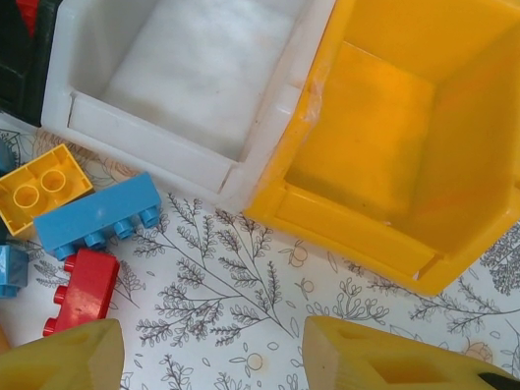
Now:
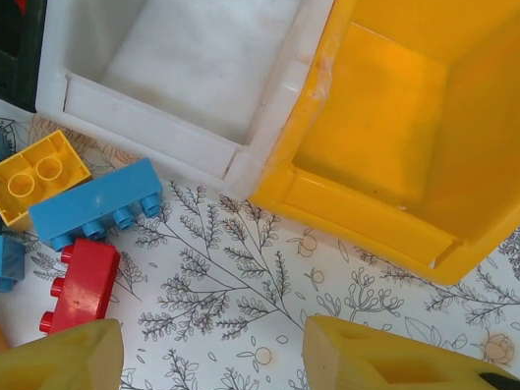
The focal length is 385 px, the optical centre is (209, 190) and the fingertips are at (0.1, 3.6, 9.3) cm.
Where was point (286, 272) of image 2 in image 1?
[278, 282]
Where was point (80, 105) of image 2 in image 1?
[83, 121]
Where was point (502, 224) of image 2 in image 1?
[482, 238]
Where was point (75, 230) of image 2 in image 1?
[77, 241]
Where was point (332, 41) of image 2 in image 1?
[323, 67]
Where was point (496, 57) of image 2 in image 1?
[480, 79]
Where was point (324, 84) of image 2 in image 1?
[315, 108]
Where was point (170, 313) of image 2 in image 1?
[167, 320]
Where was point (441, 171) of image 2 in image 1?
[427, 186]
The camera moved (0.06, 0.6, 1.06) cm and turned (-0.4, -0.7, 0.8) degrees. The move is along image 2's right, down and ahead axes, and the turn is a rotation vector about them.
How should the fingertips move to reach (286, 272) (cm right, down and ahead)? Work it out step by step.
Same point in image 1: (278, 282)
Lens distortion: small
With the camera's turn undone = (278, 282) rotated by (0.4, 0.7, -0.8) degrees = (284, 278)
Parallax in y = 278 - 272 = 6 px, too small to triangulate
Estimated depth ≈ 22.2 cm
Right of the camera = (x - centre x) · depth / focal length = (286 - 209) · 22.2 / 385 = 4.4 cm
Down from the camera = (y - centre y) · depth / focal length = (272 - 190) · 22.2 / 385 = 4.7 cm
From the fingertips = (right, down, depth) - fingertips = (4.4, 4.7, 22.2) - (0.1, 3.6, 9.3) = (4.3, 1.1, 12.9) cm
Would closing now pinch that exact spot? no
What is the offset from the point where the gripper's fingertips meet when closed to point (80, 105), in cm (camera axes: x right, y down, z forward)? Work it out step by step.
Same point in image 1: (83, 121)
Lens distortion: small
With the camera's turn undone = (83, 121) rotated by (0.4, 0.7, -0.8) degrees = (87, 120)
Parallax in y = 120 - 105 = 15 px
Pixels from centre = 120 - 190 = -70 px
Depth = (focal length · move down - pixels from centre · move ahead) / parallax = (385 · 0.6 - (-70) · 1.06) / 15 = (231 - (-74.2)) / 15 = 305.2 / 15 = 20.3 cm
Right of the camera = (x - centre x) · depth / focal length = (80 - 209) · 20.3 / 385 = -6.8 cm
Down from the camera = (y - centre y) · depth / focal length = (105 - 190) · 20.3 / 385 = -4.5 cm
From the fingertips = (right, down, depth) - fingertips = (-6.8, -4.5, 20.3) - (0.1, 3.6, 9.3) = (-6.9, -8.1, 11.0) cm
Would closing now pinch that exact spot? no
